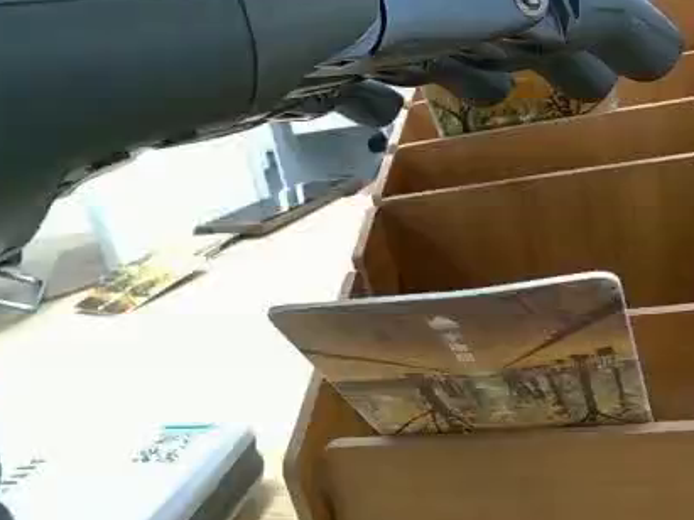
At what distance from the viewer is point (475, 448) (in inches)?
5.30

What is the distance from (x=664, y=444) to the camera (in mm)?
120

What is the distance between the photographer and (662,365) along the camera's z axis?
0.468 feet

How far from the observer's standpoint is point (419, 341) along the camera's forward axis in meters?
0.11

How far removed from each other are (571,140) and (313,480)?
115 mm

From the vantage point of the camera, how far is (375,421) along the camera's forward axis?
141 millimetres

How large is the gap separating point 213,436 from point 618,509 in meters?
0.16

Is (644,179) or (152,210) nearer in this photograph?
(644,179)

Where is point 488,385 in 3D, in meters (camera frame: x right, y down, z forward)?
(0.024, 0.021, 0.121)

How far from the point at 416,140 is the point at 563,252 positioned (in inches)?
2.44

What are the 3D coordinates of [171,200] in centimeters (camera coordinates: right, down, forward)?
(-14.6, -5.1, 66.0)

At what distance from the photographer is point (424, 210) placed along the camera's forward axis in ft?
0.66

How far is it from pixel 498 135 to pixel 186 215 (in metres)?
0.50

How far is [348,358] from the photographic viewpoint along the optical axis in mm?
122

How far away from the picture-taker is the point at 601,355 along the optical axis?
0.356ft

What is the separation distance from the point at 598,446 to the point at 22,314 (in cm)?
53.0

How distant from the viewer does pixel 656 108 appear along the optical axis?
187 mm

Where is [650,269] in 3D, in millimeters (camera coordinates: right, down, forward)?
(81, 3, 183)
